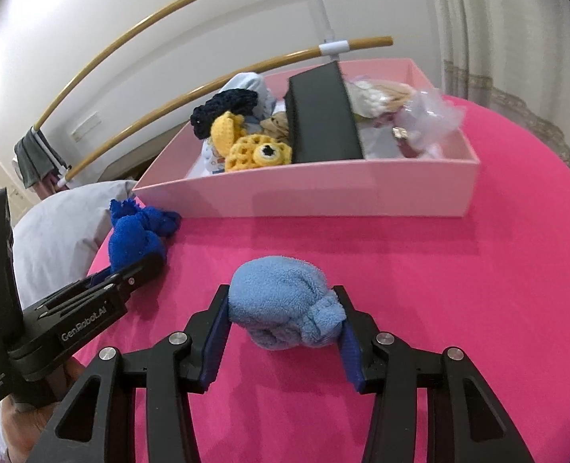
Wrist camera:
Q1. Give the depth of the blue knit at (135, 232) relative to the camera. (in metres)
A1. 0.167 m

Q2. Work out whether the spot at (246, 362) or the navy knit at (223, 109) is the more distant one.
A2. The navy knit at (223, 109)

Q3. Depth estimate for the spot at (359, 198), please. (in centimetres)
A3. 14.8 cm

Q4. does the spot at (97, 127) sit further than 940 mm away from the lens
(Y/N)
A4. Y

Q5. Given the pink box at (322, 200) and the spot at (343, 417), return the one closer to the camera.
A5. The spot at (343, 417)

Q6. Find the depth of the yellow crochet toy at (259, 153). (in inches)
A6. 7.1 in

